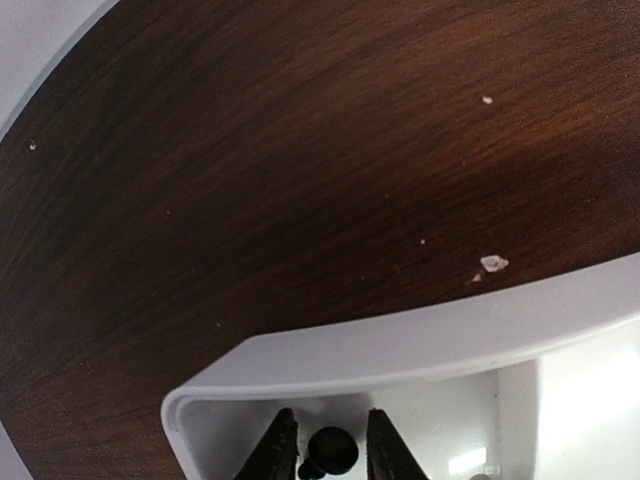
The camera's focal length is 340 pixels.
1. How far would I have to move to get from the surface at (166, 79) to the surface at (60, 307) in a straight line?
1. 11.8 cm
2. 2.6 cm
3. 5.5 cm
1.
2. So how far away from us is the surface at (166, 79) in this picture?
1. 10.5 cm
2. 21.9 cm
1.
3. what is distance of the surface at (461, 66) to the camera
1. 16.1 cm
2. 30.3 cm
3. 8.6 cm
4. 57.0 cm
3.
